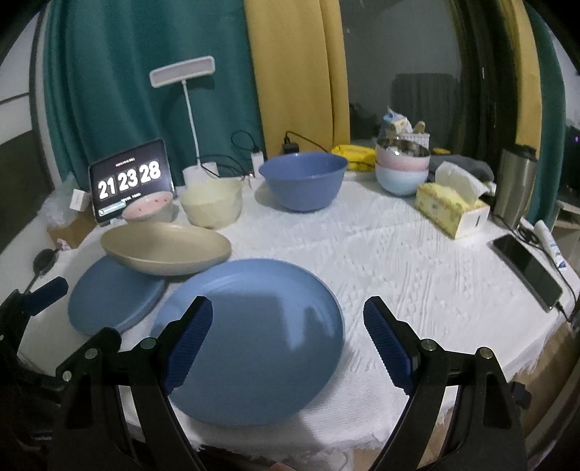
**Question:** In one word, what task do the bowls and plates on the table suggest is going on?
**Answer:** Sorting

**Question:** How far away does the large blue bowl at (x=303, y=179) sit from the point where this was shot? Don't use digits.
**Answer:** Three hundred thirty millimetres.

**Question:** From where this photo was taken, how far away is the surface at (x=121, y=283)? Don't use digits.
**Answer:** Two hundred seventy-six millimetres.

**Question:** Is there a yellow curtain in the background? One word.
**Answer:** Yes

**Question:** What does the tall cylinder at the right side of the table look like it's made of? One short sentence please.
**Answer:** It looks like it's made of brushed metal.

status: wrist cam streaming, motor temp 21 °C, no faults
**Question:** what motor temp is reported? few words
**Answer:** 21 °C

